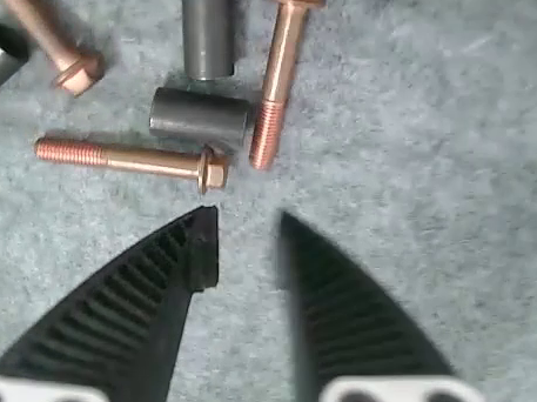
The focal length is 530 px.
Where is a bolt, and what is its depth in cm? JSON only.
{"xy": [132, 159], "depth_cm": 20.4}
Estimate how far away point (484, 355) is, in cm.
24.7
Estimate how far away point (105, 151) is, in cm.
20.5
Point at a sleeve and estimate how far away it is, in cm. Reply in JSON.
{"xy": [199, 116], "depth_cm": 18.8}
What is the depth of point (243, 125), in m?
0.188
